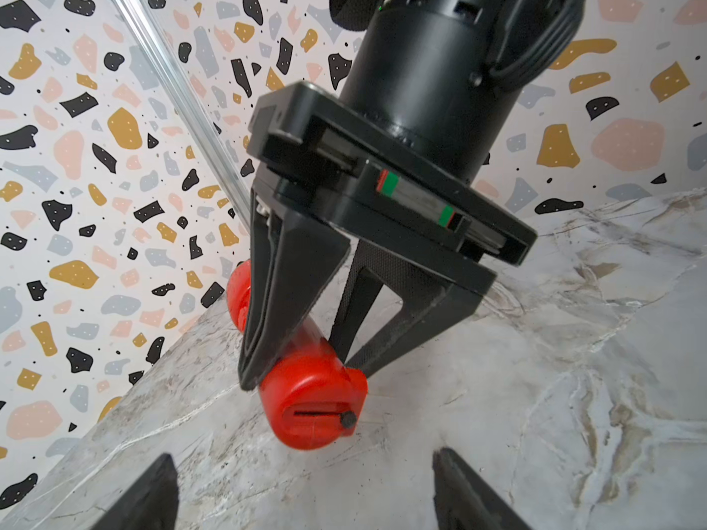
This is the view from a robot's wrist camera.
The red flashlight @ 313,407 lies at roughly 12.1 centimetres from the camera.
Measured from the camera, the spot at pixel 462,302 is 12.6 centimetres away.
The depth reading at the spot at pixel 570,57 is 40.8 centimetres.
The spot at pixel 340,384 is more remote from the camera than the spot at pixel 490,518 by 5.1 centimetres.
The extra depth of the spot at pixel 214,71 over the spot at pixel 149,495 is 52.4 centimetres.
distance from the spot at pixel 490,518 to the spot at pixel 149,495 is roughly 7.3 centimetres
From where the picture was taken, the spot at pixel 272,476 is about 27.4 centimetres away.
